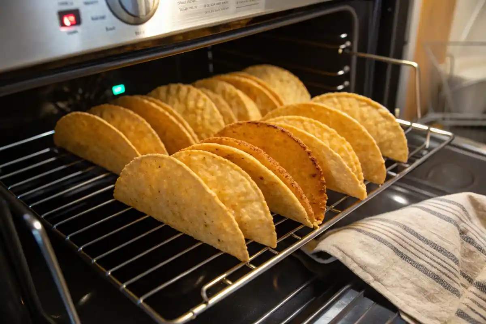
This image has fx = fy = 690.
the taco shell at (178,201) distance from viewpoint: 58 centimeters.
